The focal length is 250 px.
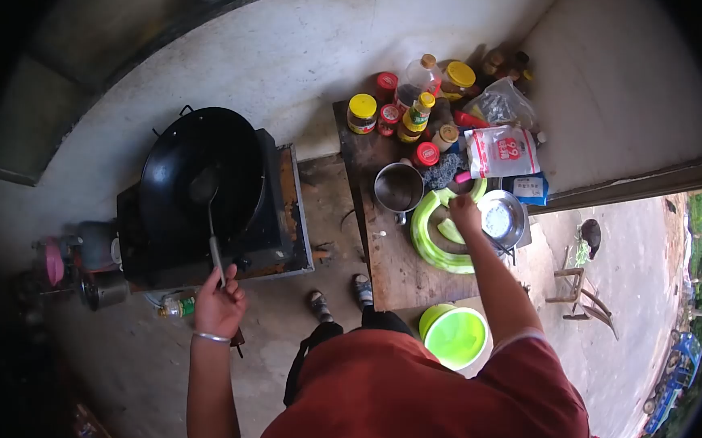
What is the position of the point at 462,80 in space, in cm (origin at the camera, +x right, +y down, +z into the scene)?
(33.2, -42.3, 60.8)

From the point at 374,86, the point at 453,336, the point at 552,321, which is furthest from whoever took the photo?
the point at 552,321

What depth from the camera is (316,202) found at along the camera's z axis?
1297 mm

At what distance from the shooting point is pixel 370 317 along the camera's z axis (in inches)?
36.70

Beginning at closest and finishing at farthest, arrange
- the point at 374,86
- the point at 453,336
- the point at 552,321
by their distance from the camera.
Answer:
the point at 374,86 < the point at 453,336 < the point at 552,321

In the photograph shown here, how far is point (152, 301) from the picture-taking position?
3.391ft

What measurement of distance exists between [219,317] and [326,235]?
0.98 meters

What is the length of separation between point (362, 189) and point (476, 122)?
0.42 m

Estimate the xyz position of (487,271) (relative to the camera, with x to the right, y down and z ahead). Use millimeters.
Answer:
(251, 95, 398)

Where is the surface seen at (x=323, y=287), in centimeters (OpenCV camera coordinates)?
(-14.6, 36.4, 127.8)

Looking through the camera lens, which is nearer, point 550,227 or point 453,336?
point 453,336

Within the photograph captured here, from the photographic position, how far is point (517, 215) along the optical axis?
0.67 meters

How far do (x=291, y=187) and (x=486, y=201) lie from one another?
1.946 feet

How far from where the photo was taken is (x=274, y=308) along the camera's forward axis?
124.8 cm

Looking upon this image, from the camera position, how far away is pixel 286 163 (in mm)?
721

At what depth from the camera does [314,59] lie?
0.57 m

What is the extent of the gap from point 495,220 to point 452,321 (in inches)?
24.55

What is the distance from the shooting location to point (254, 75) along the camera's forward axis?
568 mm

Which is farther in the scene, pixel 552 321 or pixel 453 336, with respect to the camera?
pixel 552 321

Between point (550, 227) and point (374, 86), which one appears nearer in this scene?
point (374, 86)

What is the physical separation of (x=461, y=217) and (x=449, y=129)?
26.9 centimetres

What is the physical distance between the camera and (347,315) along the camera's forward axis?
1.27m

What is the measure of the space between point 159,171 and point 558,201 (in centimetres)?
145.5
